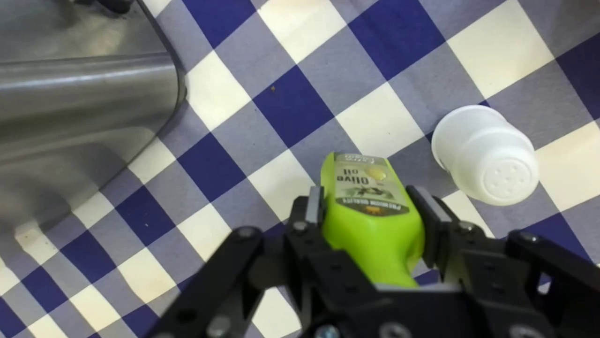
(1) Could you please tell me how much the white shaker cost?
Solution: I'm sorry, but I can't tell its price from the photo.
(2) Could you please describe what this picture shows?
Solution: A black gripper is holding a green container with an olive oil label above a blue and white checkered cloth, with a white shaker and a shiny metal object nearby.
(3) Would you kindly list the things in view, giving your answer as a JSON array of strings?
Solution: ["green container with an olive oil label", "white shaker", "shiny metal object", "blue and white checkered cloth", "black gripper"]
(4) How far should the jaws open to grab the white shaker at pixel (487, 155) in mm? No need to be exact. Reply in plain English.
Solution: Maybe 39 mm.
